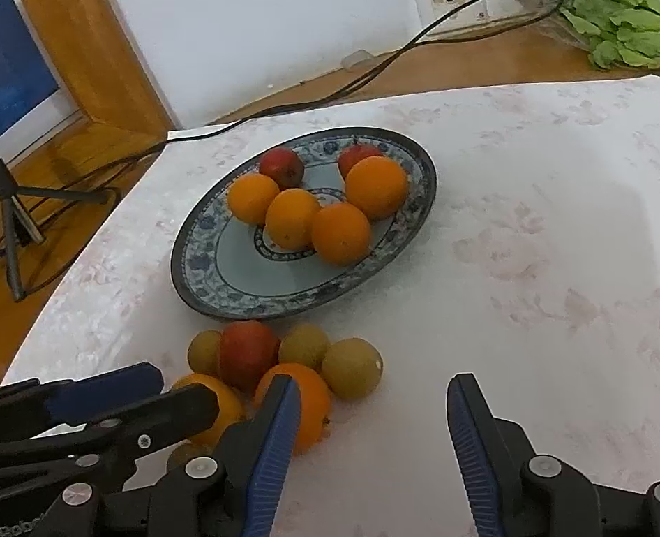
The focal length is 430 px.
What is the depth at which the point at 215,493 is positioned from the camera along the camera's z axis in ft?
0.24

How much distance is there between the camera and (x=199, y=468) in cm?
7.7

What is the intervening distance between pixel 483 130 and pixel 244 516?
294 millimetres

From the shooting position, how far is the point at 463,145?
0.28 meters

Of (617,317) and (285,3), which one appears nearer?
(617,317)

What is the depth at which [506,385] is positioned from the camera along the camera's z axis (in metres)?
0.16

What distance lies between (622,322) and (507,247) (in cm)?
7.3

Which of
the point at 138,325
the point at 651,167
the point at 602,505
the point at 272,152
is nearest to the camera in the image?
the point at 602,505

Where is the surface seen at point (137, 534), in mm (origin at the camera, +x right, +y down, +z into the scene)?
(-38, 50, 64)

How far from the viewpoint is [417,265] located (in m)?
0.22

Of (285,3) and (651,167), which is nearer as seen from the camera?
(651,167)

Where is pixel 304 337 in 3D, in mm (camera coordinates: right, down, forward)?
(-11, 30, 188)

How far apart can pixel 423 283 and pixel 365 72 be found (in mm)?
336

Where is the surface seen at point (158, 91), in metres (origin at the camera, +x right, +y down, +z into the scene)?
(-0.215, -0.215, 0.467)

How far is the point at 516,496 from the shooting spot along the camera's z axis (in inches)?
2.63

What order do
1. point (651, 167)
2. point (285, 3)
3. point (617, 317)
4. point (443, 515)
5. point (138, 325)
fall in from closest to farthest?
point (443, 515)
point (617, 317)
point (651, 167)
point (138, 325)
point (285, 3)

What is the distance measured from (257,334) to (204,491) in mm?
119

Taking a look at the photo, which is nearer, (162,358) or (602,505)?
(602,505)

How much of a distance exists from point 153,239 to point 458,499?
0.30 metres

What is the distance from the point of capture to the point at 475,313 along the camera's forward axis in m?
0.19

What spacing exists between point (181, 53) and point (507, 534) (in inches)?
20.92

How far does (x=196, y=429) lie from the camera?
15.1 cm

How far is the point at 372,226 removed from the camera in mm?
243
